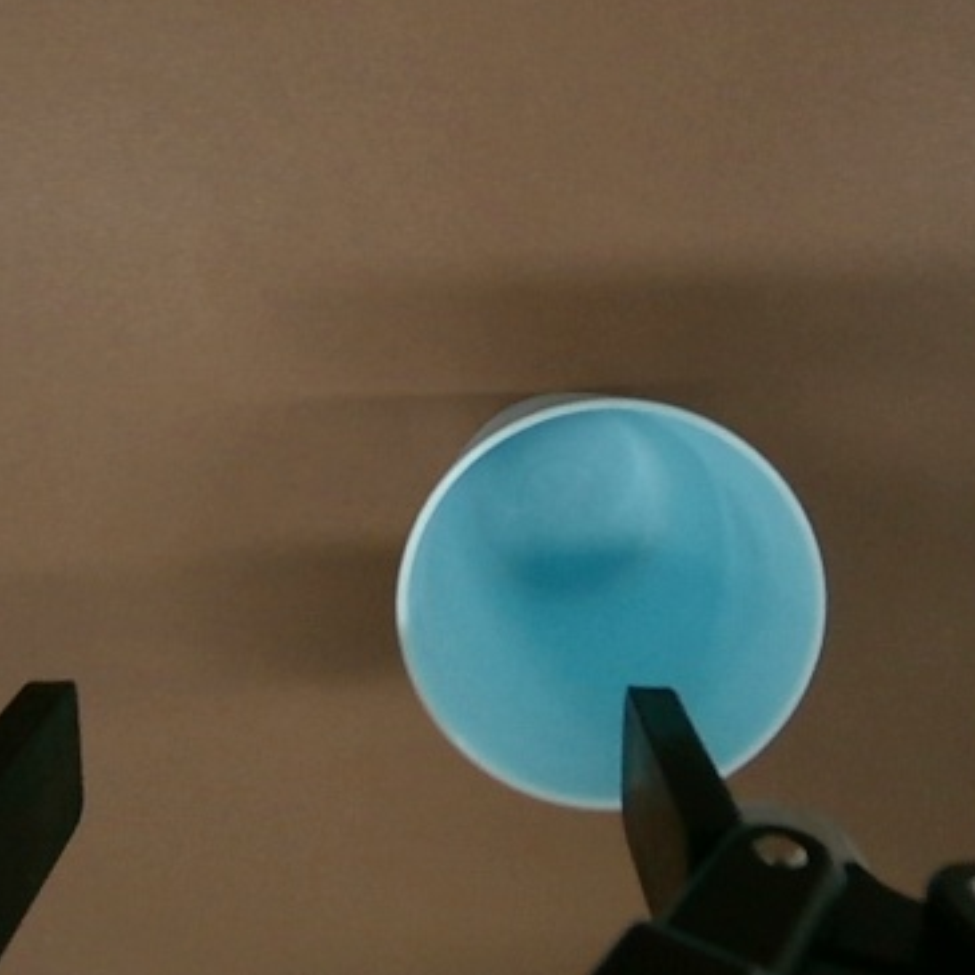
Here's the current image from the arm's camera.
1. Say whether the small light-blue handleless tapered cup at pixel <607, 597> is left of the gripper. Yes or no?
no
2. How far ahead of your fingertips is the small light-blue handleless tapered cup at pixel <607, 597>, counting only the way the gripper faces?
98 mm
